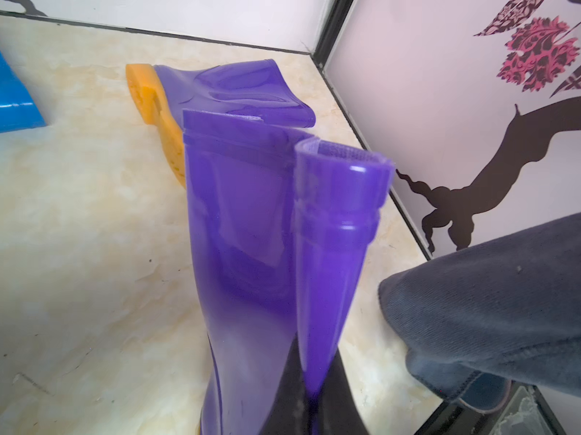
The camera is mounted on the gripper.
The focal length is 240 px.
When you look at this photo, can you tell me which of the two, the spot at 498,231 or the spot at 179,419, is positioned farther away from the camera that took it?
Answer:
spot at 498,231
How far away does the spot at 106,287 sit from the point where this was shot in cm? Number only.
Answer:
27.6
distance camera the spot at 95,187
Use cm. Number only.
Answer:
31.7
